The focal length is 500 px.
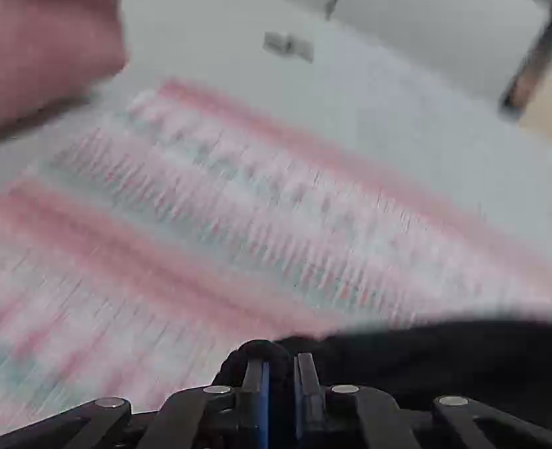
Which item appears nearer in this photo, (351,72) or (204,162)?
(204,162)

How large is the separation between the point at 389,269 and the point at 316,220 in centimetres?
8.4

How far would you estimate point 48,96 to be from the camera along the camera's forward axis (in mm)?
411

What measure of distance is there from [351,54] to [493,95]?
1.092 m

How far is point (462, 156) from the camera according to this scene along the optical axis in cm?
81.9

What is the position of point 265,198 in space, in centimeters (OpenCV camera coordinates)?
(-1.0, -2.5, 47.5)

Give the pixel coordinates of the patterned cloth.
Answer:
(227,210)

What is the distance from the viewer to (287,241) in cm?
43.8

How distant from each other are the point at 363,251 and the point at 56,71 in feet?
1.085

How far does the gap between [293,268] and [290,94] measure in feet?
1.249

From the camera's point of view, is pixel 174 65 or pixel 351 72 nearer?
pixel 174 65

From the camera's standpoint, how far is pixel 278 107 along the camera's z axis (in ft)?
2.175

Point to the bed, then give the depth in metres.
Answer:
[459,130], 0.944 metres

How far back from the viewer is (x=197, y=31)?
0.801 m

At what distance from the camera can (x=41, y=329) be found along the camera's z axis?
0.275 meters

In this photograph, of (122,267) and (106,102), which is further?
(106,102)

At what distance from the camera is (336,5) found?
6.174ft

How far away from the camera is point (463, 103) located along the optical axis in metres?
1.170

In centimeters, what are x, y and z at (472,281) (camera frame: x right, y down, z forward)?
(21.4, 6.0, 51.1)
